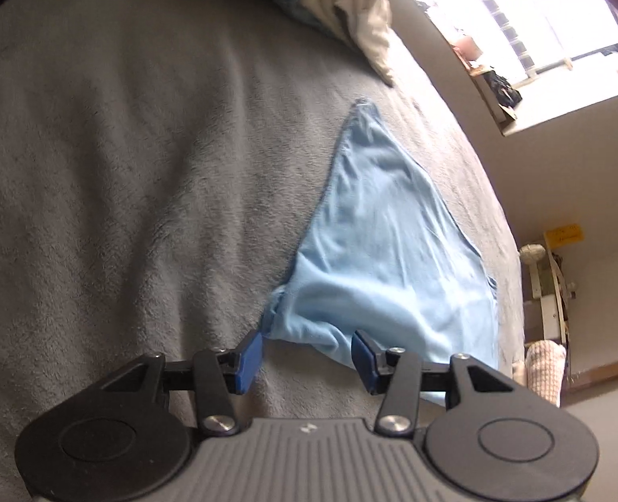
Check: the spot at [138, 366] nearer than 3 cm to camera? (Y/N) N
How far away does the spot at [120, 314] sit from the point where this was shot in cm? 10.3
Between the light blue cloth at [385, 274] and the spot at [99, 86], which is further from where the shot was taken? light blue cloth at [385, 274]
dist the grey bed at [125, 174] to the spot at [138, 366] in cm? 9.0
How much distance separates the camera from the grey bed at [125, 174] in cm? 11.9
